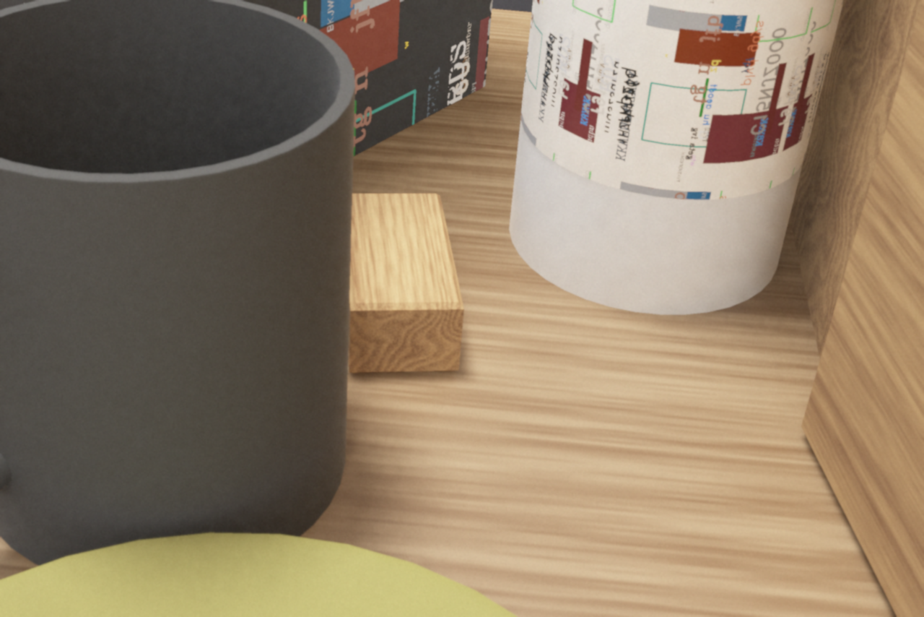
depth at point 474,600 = 0.268m.
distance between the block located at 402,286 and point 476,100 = 0.168m.
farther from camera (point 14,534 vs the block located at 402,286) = The block located at 402,286.
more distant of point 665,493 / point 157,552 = Point 665,493.
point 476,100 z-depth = 0.504m.
